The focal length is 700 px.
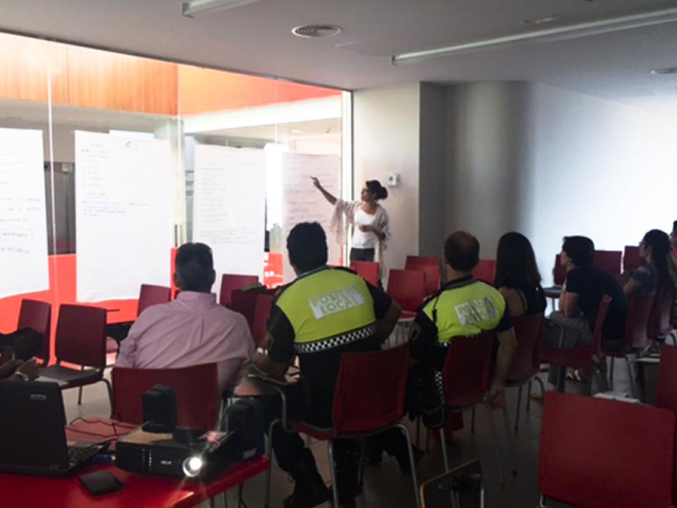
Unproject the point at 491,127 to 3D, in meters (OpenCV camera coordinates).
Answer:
(1.82, -1.52, 8.49)

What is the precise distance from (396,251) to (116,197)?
3.62m

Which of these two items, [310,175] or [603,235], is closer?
[310,175]

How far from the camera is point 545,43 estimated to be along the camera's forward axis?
632 centimetres

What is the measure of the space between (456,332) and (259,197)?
4.57 meters

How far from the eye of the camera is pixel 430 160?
8546 mm

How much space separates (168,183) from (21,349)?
3589 mm

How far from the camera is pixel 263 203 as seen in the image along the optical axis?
788 cm

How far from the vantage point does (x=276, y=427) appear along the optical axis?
11.1 feet

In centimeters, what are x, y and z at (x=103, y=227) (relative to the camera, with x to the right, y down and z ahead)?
(-214, -24, 632)

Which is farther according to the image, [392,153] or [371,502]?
[392,153]

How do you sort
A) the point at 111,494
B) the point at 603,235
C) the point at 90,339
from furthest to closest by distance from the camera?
1. the point at 603,235
2. the point at 90,339
3. the point at 111,494

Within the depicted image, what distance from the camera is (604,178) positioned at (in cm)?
1034

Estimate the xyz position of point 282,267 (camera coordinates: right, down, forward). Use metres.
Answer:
(-0.65, 0.16, 8.17)

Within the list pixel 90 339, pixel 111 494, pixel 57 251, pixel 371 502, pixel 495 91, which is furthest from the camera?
pixel 495 91

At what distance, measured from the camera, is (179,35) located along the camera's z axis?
5629 mm

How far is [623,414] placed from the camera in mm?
2324

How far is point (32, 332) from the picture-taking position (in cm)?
406

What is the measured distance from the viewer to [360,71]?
7437mm

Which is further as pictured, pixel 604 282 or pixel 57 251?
pixel 57 251

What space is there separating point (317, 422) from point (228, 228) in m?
4.54

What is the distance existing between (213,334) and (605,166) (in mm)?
8656

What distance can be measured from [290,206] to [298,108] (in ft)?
3.92
